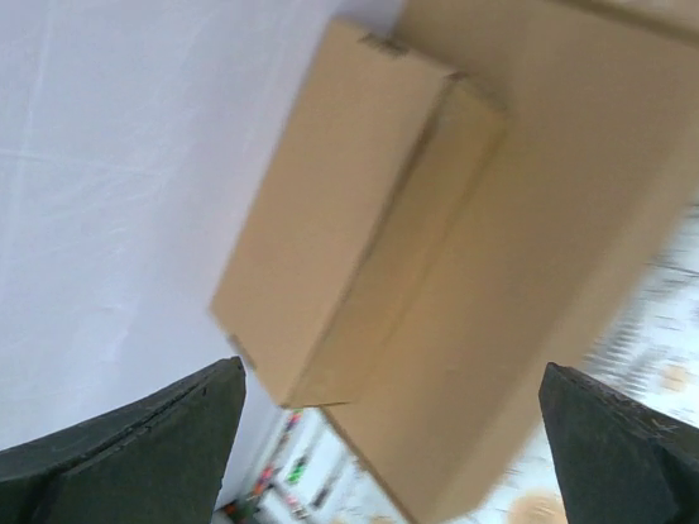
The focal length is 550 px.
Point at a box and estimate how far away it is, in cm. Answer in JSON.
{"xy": [392, 133], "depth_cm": 24.0}
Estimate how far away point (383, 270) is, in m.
0.271
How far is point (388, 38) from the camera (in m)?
0.304
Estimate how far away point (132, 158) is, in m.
0.236
